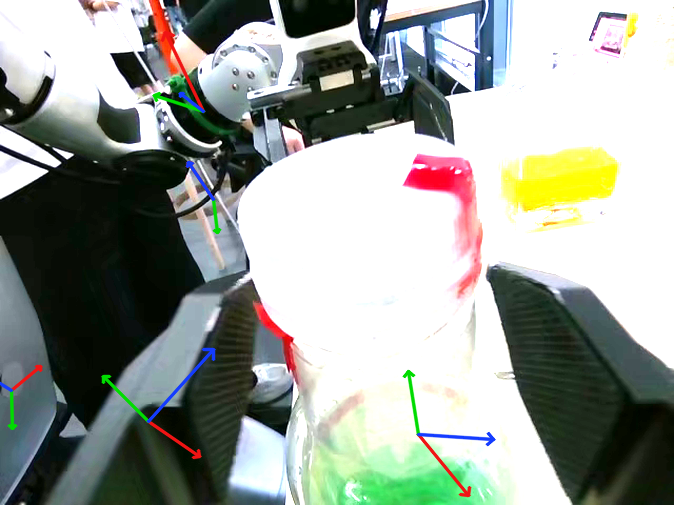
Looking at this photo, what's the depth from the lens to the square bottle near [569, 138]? 32.3cm
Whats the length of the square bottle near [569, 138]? 14.8cm
